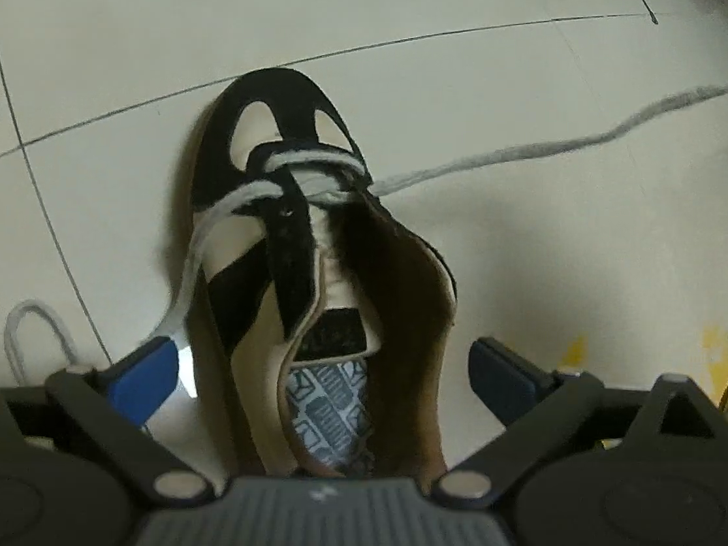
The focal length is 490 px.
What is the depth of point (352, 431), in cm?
21.5
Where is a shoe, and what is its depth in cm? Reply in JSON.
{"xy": [300, 272], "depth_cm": 19.1}
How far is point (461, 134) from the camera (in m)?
0.382
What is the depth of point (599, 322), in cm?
39.4
